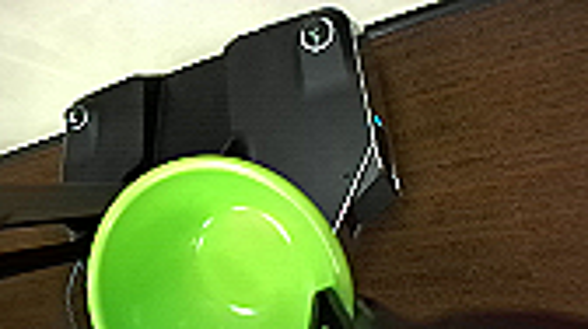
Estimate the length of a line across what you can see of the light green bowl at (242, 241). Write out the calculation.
True span ≈ 11.8 cm
Opposite edges: (96, 241), (337, 241)
Apparent span = 337 - 96 = 241 px
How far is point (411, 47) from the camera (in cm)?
70.6
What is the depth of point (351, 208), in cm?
47.0
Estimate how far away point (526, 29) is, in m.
0.63
